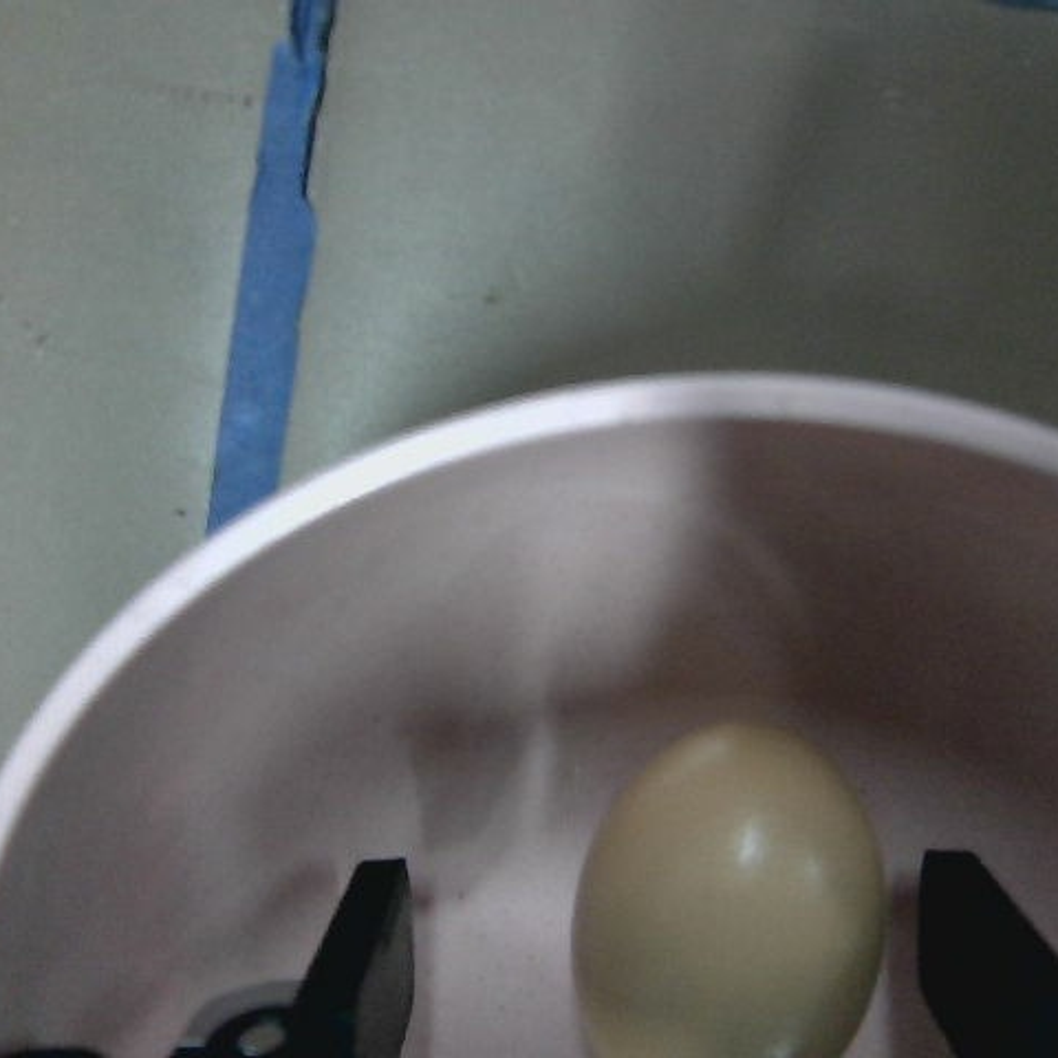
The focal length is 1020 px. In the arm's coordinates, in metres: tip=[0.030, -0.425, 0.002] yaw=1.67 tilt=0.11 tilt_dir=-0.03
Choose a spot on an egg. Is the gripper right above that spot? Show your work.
Egg: pixel (730, 898)
Where the gripper would land: (660, 899)
Offset right in the image: about 0.007 m
Offset up in the image: about 0.017 m
Image right, in the arm's axes = (cos(yaw), sin(yaw)) = (cos(1.67), sin(1.67)) = (-0.099, 0.995)
Image up, in the arm's axes = (-sin(yaw), cos(yaw)) = (-0.995, -0.099)
Move = offset right * image right + offset up * image up = 0.007 * (-0.099, 0.995) + 0.017 * (-0.995, -0.099) = (-0.018, 0.005) m
New position = tip + move = (0.030, -0.425) + (-0.018, 0.005) = (0.012, -0.420) m
Length of the move = sqrt((-0.018)^2 + 0.005^2) = 0.019 m
Lined up (within 0.02 m)? 0.019 < 0.02, so yes
